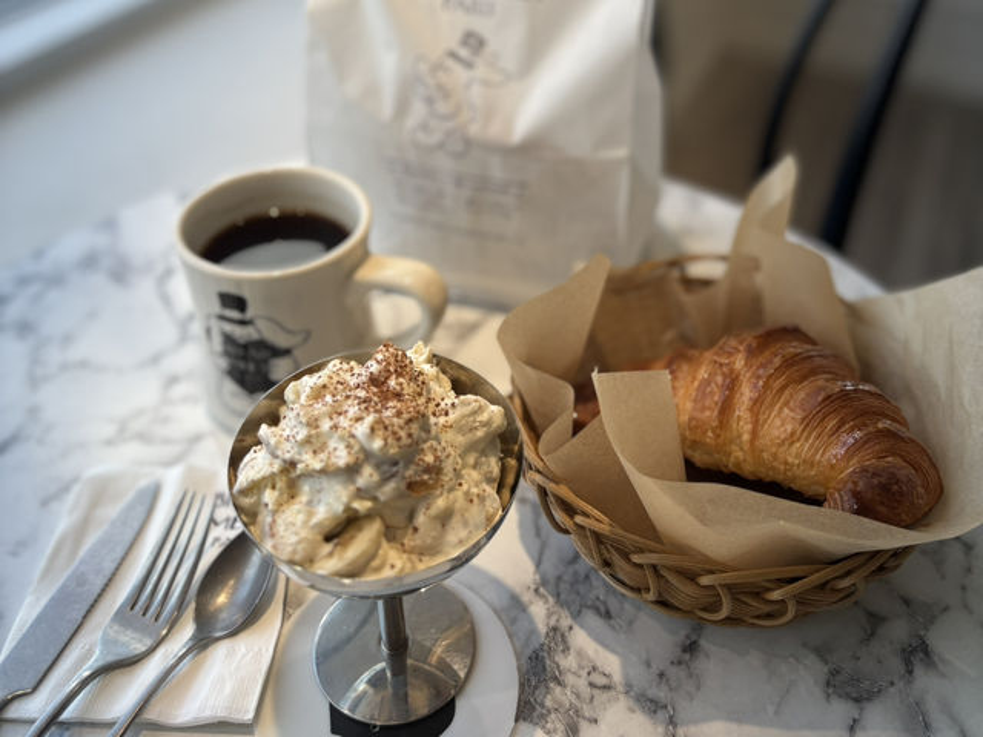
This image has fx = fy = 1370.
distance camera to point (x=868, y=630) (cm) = 55.2
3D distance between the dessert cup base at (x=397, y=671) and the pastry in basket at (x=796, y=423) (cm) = 19.0
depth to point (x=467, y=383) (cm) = 53.1
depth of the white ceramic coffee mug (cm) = 58.4
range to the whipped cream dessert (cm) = 46.5
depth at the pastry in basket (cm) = 56.1
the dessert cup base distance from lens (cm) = 53.0
